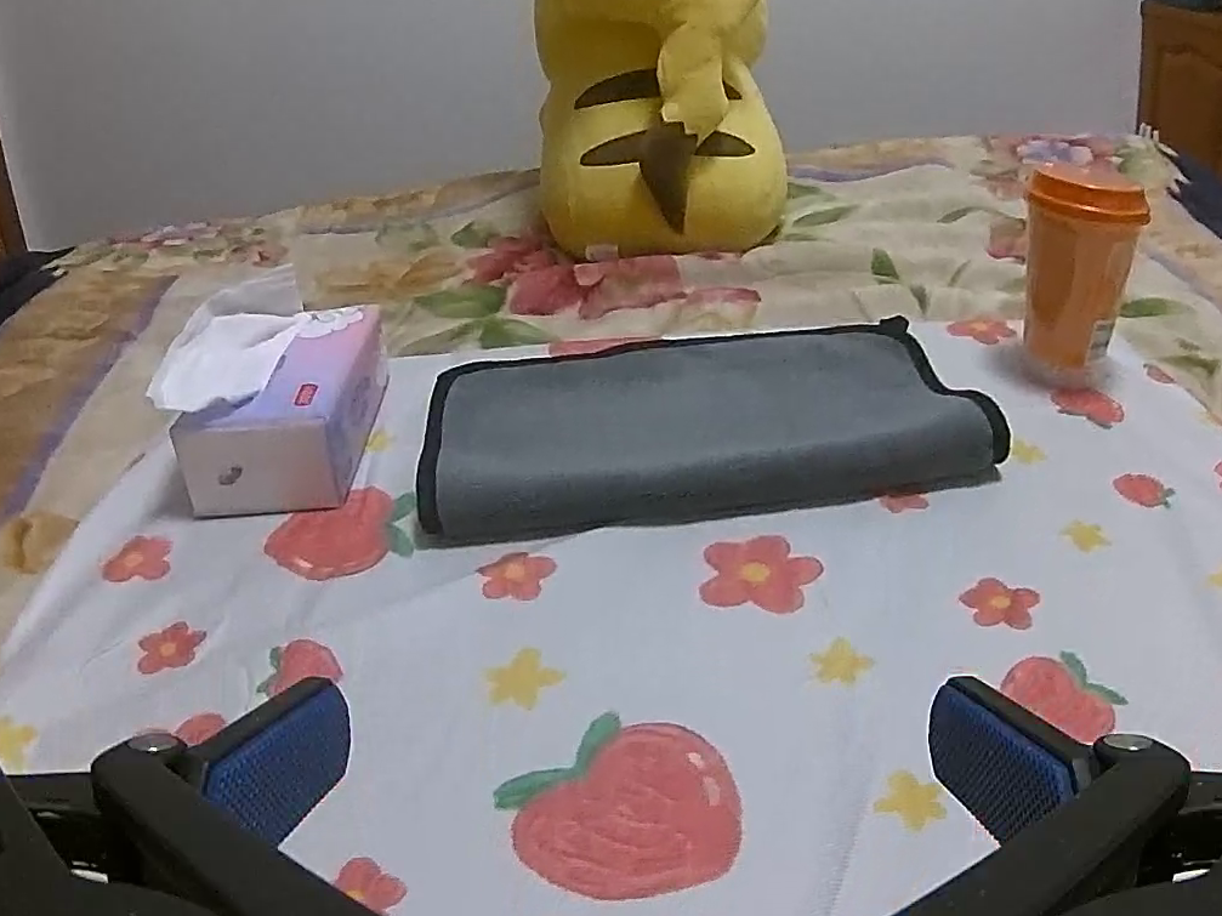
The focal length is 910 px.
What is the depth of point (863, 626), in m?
0.36
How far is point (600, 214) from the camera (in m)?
0.76
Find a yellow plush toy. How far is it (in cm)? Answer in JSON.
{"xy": [660, 143], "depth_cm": 71.2}
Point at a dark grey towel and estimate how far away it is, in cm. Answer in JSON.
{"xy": [681, 428], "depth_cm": 46.8}
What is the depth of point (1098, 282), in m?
0.48
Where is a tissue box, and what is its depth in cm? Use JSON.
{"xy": [283, 450], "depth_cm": 42.6}
